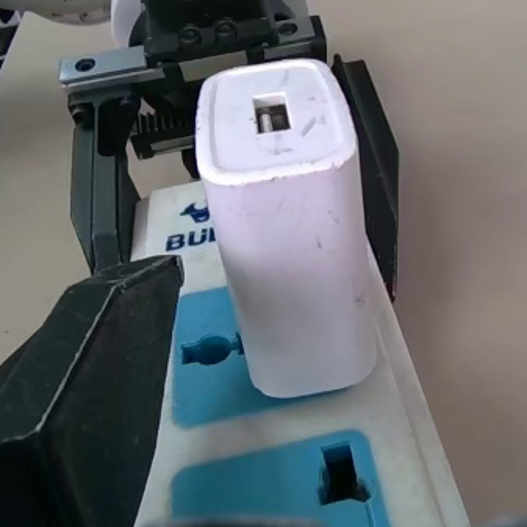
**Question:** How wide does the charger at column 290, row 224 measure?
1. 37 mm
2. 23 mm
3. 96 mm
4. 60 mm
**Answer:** 2.

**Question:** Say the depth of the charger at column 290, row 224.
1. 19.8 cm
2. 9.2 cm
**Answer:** 2.

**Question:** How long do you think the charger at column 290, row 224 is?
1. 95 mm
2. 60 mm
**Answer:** 2.

